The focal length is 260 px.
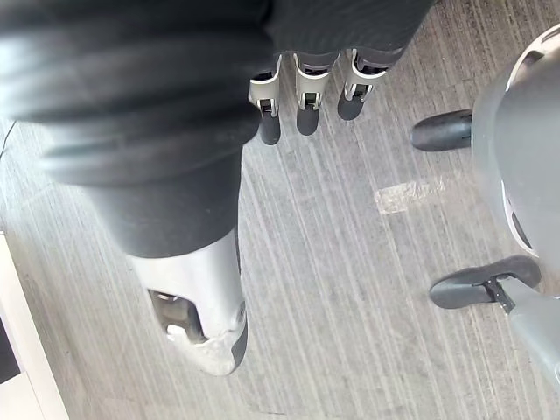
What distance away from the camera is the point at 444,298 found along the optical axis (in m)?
0.57

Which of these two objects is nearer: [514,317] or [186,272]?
[186,272]

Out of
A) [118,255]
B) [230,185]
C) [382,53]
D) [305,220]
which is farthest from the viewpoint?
[118,255]

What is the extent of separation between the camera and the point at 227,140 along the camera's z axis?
0.06m

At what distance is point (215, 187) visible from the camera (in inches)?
2.44

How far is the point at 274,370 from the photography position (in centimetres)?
80.3

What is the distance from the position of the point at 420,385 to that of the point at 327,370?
0.732ft

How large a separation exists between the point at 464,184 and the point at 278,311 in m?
0.55

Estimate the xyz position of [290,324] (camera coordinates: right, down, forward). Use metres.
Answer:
(0.048, 0.296, 0.751)

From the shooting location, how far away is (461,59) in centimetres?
50.0

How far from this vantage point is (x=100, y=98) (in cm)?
4.4

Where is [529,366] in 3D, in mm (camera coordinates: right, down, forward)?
(521, 297, 522)

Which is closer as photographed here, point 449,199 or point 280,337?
point 449,199

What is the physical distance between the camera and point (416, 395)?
629 mm

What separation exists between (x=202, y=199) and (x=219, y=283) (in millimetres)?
25

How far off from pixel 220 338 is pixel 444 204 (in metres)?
0.60

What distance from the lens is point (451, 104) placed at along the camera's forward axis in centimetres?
51.6

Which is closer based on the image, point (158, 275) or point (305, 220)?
point (158, 275)

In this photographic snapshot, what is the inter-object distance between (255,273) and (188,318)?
718 mm

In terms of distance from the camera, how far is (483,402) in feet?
1.87

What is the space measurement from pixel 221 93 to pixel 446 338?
0.72m

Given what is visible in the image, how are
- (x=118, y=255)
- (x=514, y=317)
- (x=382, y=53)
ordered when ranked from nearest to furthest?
(x=382, y=53)
(x=514, y=317)
(x=118, y=255)

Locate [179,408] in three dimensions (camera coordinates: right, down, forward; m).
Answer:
(-0.374, 0.752, 1.051)
